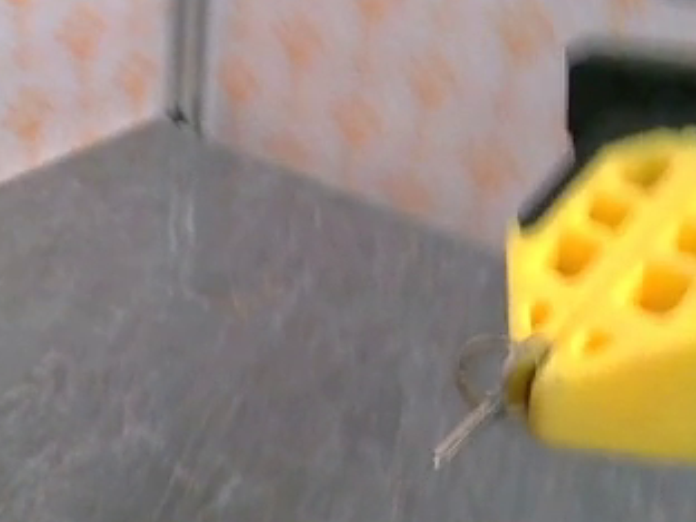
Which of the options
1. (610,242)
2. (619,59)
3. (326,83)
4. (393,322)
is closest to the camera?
(610,242)

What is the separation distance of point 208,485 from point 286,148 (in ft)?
1.666

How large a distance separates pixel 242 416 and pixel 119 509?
0.103 m

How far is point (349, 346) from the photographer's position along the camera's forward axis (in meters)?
0.609

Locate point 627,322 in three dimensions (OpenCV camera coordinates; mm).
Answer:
(49, 11, 161)

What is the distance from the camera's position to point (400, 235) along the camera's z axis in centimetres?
75.0

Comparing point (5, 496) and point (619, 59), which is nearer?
point (619, 59)

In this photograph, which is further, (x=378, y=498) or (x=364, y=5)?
(x=364, y=5)

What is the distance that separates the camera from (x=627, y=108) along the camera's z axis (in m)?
0.212

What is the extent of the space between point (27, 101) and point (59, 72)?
4.4cm

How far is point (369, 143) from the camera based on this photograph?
34.37 inches

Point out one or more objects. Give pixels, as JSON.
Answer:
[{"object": "key", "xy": [494, 400]}]

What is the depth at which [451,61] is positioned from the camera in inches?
31.25

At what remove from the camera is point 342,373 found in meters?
0.581

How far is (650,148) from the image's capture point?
0.187 m

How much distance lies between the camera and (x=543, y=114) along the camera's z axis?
0.770 meters

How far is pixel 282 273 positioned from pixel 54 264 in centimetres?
17.3

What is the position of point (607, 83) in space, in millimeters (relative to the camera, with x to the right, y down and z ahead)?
(60, -41, 214)
